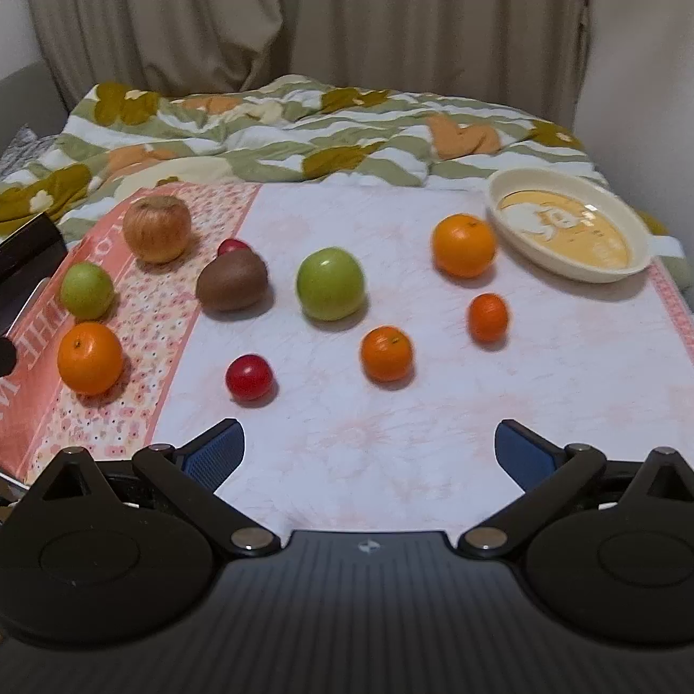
[request] Would a gripper entering from the left border of the photo reach the cream dish at (629, 235) sooner than one entering from the right border?
Options: no | yes
[reply] no
[request] If a printed copy of the photo were rotated by 180 degrees once, where would the medium orange at (464, 244) be, right or left?
Options: left | right
[reply] left
